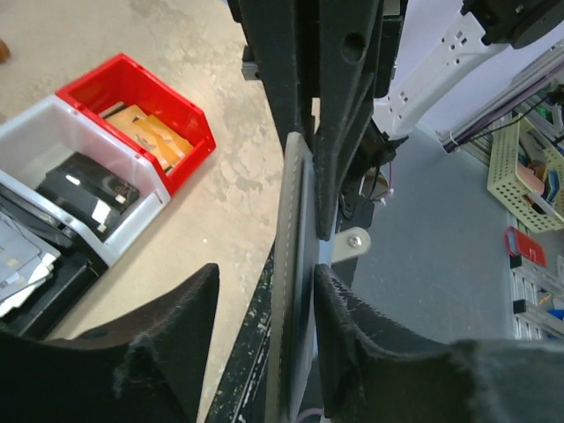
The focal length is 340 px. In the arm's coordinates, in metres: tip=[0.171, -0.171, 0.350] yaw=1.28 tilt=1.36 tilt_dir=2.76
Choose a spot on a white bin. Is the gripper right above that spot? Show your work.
White bin: at (49, 131)
Going straight down, the gripper lands at: (267, 272)
Error right in the image ~ -0.193 m
Error up in the image ~ 0.252 m
Image right, in the arm's axes = (cos(yaw), sin(yaw)) = (cos(1.28), sin(1.28)) = (0.287, 0.958)
Image up, in the arm's axes = (-sin(yaw), cos(yaw)) = (-0.958, 0.287)
Move = error right * image right + error up * image up = -0.193 * (0.287, 0.958) + 0.252 * (-0.958, 0.287) = (-0.297, -0.113) m
New position = tip + move = (0.171, -0.171) + (-0.297, -0.113) = (-0.126, -0.284) m
Length of the move = sqrt((-0.297)**2 + (-0.113)**2) = 0.318 m
Lined up (within 0.02 m)? 0.318 >= 0.02, so no
